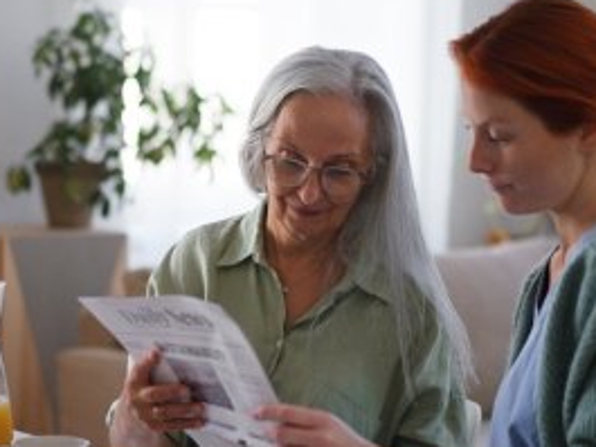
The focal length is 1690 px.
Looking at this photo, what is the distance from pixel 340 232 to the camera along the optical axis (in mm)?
2258

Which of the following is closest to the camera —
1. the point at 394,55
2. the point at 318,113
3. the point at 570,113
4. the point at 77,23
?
the point at 570,113

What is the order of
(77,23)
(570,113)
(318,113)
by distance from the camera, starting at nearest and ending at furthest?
(570,113)
(318,113)
(77,23)

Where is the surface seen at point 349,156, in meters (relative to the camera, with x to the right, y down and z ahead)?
(0.07, -0.09, 2.19)

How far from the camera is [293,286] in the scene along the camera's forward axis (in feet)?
7.44

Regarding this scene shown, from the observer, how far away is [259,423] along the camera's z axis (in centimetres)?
171

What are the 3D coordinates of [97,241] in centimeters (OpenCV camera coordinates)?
(-50, 5, 425)

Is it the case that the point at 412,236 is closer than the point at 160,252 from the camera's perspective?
Yes

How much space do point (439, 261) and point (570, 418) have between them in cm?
239

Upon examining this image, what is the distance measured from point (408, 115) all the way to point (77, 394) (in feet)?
5.34

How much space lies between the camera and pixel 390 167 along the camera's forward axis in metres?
2.22

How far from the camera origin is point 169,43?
460cm

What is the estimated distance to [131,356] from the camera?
2036 millimetres

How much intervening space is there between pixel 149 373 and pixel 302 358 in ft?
1.12

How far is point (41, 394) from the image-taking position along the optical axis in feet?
13.7

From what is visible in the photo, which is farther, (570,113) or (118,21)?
(118,21)

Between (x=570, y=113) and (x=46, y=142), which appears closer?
(x=570, y=113)

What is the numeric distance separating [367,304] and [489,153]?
0.45 metres

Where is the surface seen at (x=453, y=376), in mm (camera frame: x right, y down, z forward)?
(202, 199, 2203)

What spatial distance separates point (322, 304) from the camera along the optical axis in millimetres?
2210

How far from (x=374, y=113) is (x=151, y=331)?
0.54 m

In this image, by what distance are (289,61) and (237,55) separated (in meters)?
2.52

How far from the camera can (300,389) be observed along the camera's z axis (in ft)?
7.16
